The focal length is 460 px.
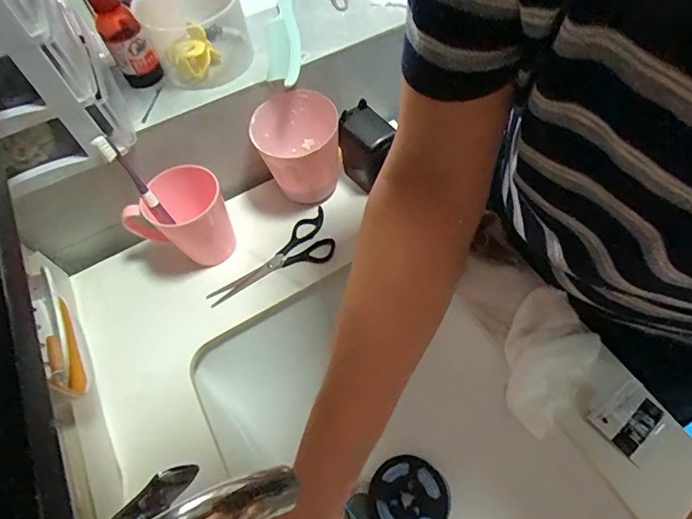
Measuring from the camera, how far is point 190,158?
57.5cm

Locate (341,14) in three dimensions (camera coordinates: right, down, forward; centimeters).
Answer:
(-0.5, -32.4, 60.0)

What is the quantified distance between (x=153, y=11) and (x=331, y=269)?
0.36 metres

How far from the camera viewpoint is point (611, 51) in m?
0.22

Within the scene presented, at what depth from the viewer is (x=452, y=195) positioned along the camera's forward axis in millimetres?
350

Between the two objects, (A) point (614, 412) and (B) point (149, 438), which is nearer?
(A) point (614, 412)

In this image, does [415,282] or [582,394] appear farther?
[582,394]

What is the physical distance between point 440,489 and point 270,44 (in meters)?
0.58

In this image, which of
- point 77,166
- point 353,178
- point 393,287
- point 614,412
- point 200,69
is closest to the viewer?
point 393,287

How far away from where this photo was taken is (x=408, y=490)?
0.57 m

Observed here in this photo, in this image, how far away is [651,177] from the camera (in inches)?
9.97

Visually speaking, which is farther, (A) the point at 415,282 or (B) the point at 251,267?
(B) the point at 251,267

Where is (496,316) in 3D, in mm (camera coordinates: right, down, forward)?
(175, 66, 533)

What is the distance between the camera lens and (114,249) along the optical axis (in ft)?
2.12

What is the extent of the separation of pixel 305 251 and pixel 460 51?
0.37 metres

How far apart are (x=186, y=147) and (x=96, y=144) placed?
4.48 inches

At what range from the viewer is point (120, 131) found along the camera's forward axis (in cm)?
49.6

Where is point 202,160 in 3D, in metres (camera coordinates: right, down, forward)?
(-0.181, -0.126, 0.590)

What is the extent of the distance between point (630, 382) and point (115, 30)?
640 millimetres

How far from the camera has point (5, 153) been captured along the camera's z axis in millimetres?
447

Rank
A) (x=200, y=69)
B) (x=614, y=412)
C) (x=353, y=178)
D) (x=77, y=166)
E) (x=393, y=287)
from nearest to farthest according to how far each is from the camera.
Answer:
(x=393, y=287)
(x=614, y=412)
(x=77, y=166)
(x=200, y=69)
(x=353, y=178)

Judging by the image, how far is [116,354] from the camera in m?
0.53

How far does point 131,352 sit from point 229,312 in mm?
111
